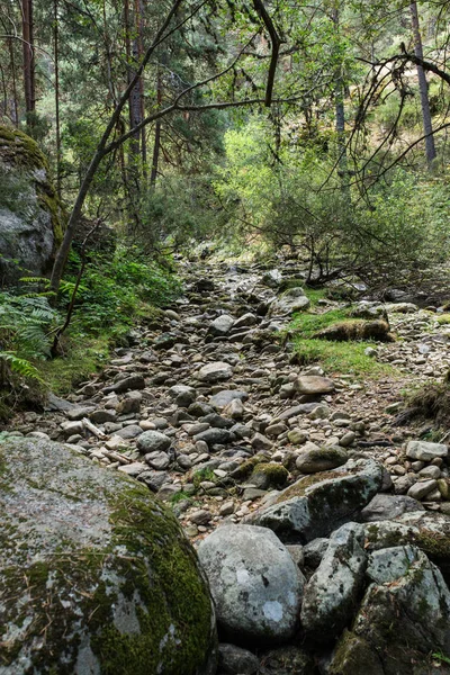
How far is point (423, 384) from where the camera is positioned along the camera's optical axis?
4598 mm

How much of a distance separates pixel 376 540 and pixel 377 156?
17545mm

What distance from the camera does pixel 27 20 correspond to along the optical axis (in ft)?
30.7

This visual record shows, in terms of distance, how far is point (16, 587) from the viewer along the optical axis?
4.63ft

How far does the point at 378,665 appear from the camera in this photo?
1.72 m

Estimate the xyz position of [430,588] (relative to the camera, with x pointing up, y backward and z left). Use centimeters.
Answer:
(-102, -189, -83)

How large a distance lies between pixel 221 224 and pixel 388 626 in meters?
11.8

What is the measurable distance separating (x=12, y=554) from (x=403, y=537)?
5.51ft

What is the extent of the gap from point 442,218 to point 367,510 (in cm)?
893

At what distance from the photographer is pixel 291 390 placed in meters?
5.00

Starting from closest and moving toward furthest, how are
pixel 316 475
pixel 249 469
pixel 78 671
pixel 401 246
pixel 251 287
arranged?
pixel 78 671
pixel 316 475
pixel 249 469
pixel 401 246
pixel 251 287

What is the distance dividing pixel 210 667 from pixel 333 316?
638 cm

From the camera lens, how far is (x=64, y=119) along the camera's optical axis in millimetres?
13891

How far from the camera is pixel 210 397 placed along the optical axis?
207 inches

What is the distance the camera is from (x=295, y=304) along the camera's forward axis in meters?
8.67

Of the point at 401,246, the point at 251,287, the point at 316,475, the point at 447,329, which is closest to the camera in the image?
the point at 316,475

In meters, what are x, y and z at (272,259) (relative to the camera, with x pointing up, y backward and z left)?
(2.39, -14.32, -1.46)

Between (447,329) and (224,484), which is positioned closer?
(224,484)

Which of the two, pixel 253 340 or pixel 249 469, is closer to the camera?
pixel 249 469

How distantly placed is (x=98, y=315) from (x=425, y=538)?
6.23 metres

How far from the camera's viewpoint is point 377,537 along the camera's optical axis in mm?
2193

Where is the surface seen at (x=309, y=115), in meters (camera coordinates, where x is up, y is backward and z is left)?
(2.91, -6.12, -1.11)

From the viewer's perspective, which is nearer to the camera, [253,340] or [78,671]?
[78,671]
